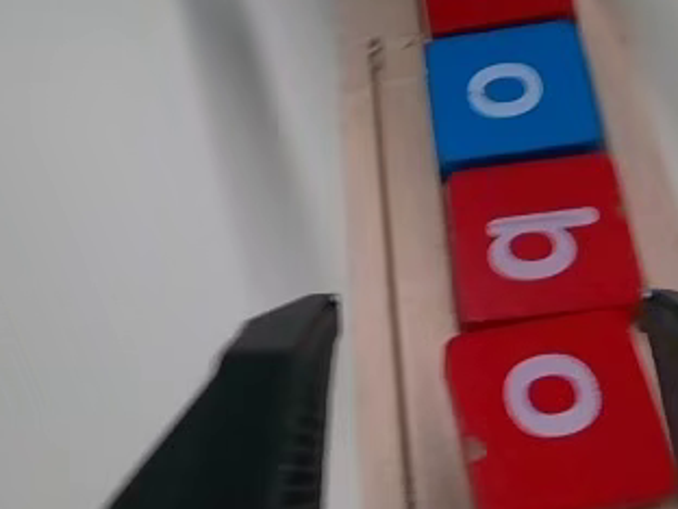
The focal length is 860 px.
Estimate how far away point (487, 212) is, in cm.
15.3
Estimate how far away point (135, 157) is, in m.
0.19
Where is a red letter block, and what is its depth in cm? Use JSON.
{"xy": [555, 403], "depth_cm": 13.2}
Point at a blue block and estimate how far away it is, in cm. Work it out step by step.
Pixel: (511, 90)
Endpoints: (433, 109), (589, 80)
Size in pixels = √((589 − 433)² + (109 − 80)²) = 159 px
Physical size ≈ 3.0 cm
Distance from the camera = focal length × physical size ÷ size in pixels = 860 × 3.0 ÷ 159 = 16.2 cm
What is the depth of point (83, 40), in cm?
20.7
